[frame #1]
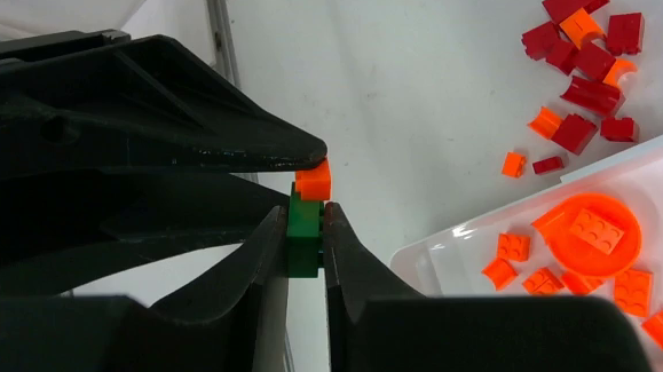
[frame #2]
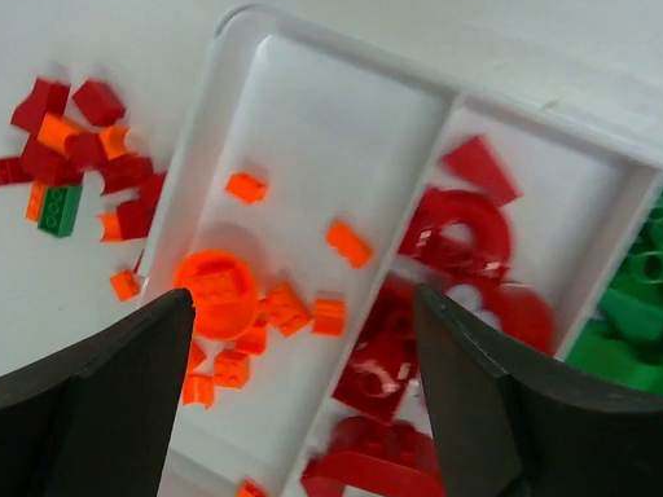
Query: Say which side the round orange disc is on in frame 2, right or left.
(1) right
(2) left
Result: 2
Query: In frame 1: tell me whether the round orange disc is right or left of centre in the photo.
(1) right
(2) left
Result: 1
